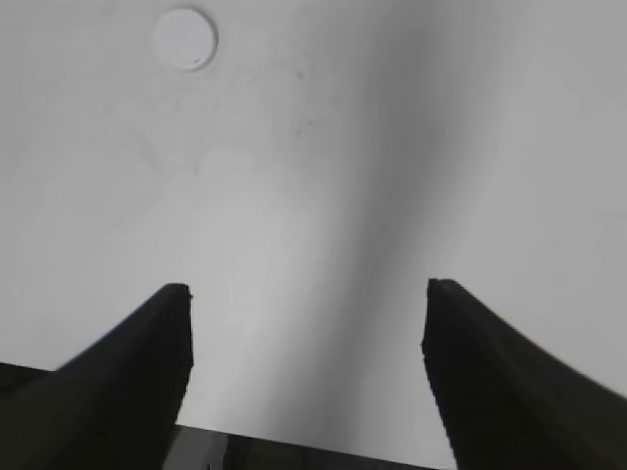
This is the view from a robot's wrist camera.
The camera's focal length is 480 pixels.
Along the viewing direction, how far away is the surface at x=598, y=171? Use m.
Roughly 0.316 metres.
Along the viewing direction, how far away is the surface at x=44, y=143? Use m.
Roughly 0.320 metres.
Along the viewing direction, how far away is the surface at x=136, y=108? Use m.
Roughly 0.315 metres.
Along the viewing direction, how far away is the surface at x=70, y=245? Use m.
Roughly 0.331 metres.
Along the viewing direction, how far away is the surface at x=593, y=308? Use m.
Roughly 0.330 metres.
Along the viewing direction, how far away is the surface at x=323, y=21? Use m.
Roughly 0.305 metres.
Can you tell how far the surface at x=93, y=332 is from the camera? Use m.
Roughly 0.341 metres.
